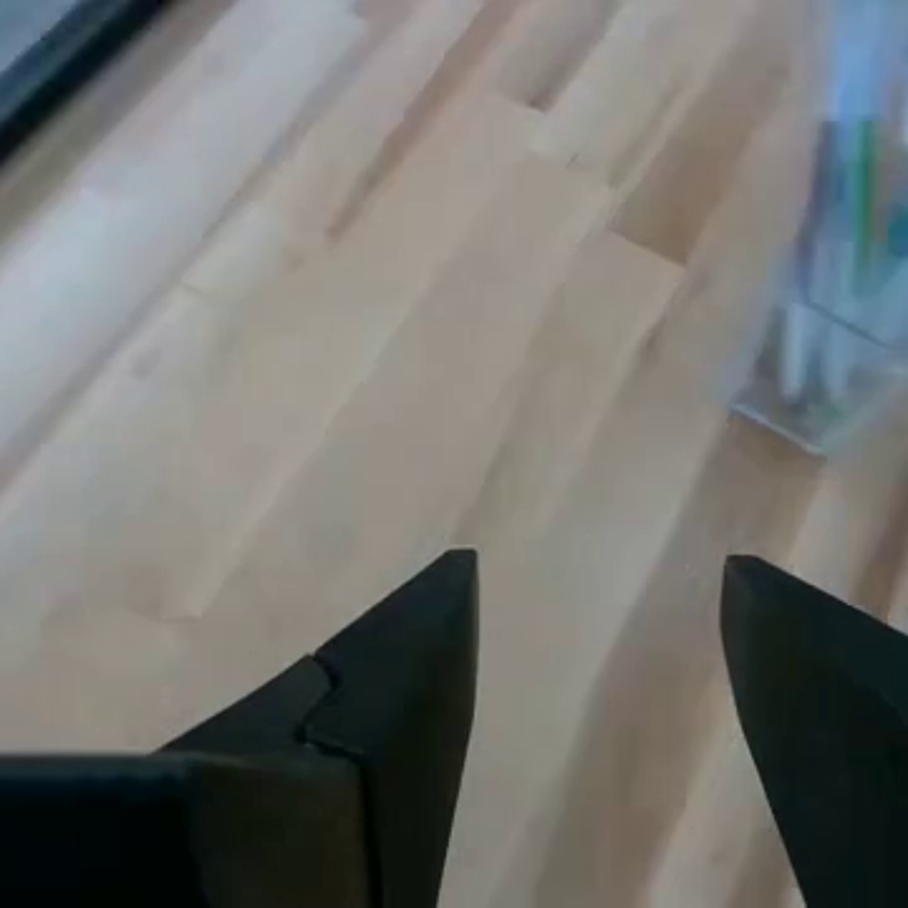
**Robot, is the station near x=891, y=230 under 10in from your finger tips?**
yes

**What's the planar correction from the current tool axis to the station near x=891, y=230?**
4.4in right, then 1.4in up

